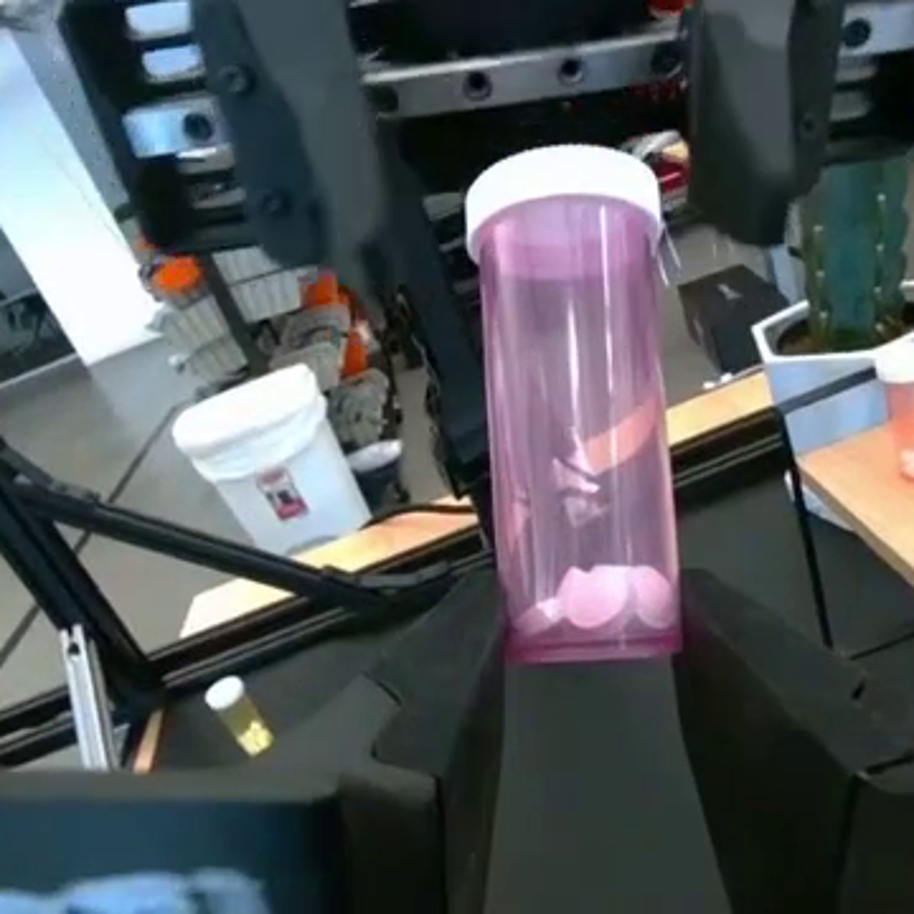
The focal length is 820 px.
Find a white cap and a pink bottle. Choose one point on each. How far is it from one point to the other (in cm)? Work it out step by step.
White cap: pixel (547, 173), depth ≈ 11.0 cm
Pink bottle: pixel (564, 224), depth ≈ 10.8 cm
Gap across the image ≈ 0.8 cm
Depth gap = 11.0 − 10.8 = 0.2 cm
Total distance = √(gap across the image² + depth gap²) = √(0.8² + 0.2²) = 0.8 cm
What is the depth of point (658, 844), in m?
0.433
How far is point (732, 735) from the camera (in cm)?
8.1
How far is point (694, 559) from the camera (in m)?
0.635
